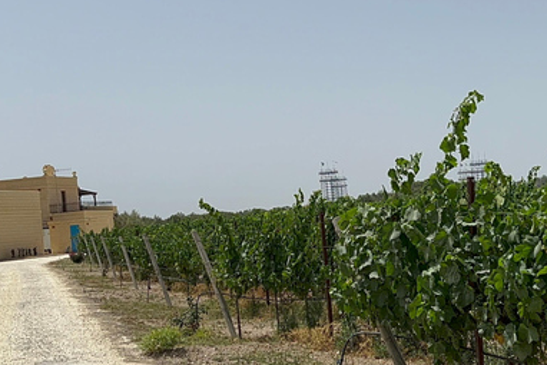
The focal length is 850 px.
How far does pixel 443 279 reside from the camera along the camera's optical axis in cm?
661

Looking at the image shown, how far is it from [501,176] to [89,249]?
114ft

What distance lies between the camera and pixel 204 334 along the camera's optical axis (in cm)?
1373

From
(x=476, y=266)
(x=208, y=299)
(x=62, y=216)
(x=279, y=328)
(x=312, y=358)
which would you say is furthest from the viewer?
(x=62, y=216)

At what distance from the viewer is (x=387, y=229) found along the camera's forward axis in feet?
23.2

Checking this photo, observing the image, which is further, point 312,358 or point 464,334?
point 312,358

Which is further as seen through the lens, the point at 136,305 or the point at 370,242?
the point at 136,305

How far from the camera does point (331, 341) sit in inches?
468

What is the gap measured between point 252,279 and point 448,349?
855cm

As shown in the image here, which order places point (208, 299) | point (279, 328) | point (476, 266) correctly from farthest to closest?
1. point (208, 299)
2. point (279, 328)
3. point (476, 266)

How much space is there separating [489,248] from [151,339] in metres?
7.18

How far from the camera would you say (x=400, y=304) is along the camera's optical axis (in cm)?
720

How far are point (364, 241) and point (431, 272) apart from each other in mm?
939

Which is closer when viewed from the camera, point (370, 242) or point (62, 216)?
point (370, 242)

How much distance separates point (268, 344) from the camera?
1283 cm

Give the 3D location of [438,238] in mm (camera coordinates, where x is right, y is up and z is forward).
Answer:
(1280, -437, 6689)

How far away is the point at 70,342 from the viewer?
13804 mm

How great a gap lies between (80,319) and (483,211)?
1234 cm

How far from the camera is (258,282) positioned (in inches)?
600

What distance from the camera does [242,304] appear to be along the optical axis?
18742 millimetres

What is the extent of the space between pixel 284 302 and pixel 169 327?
216 cm

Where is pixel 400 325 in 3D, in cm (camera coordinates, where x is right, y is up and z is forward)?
(113, -129, 769)

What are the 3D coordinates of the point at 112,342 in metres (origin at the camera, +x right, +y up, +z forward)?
(-2.64, -2.63, 13.75)
